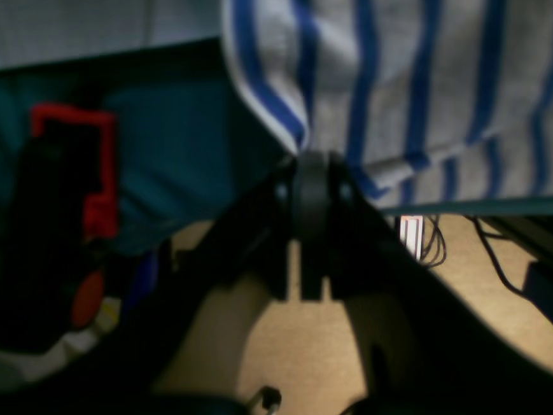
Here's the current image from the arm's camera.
To grasp the red-black clamp, the gripper must open about 0.044 metres.
Along its longest axis, the red-black clamp measures 0.095 metres.
The red-black clamp near (68,215) and the T-shirt near (468,70) are 0.164 metres apart.
Relative to the camera, the T-shirt sits at a depth of 0.133 metres.
